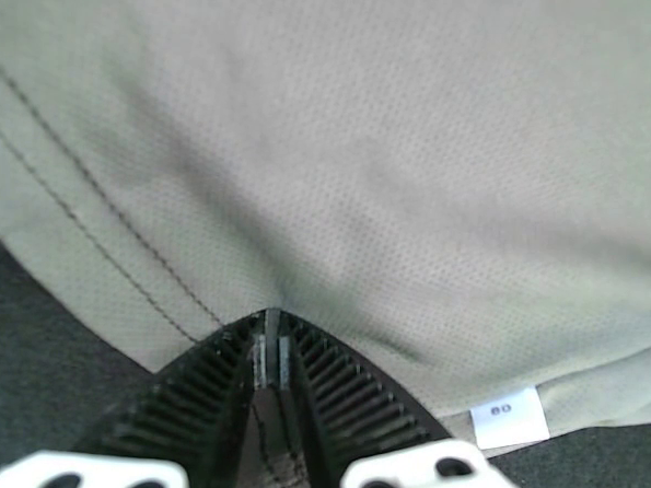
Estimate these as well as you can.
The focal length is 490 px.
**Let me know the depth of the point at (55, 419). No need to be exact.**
Roughly 14 centimetres from the viewpoint.

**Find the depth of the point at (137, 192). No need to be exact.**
It's roughly 14 centimetres from the lens.

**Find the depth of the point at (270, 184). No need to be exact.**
I'd say 12 centimetres.

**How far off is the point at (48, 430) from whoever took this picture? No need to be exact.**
Estimated at 14 centimetres.

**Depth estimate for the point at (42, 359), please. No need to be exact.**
The camera is 14 centimetres from the point at (42, 359).

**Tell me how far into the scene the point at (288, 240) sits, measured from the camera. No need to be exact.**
Approximately 13 centimetres.

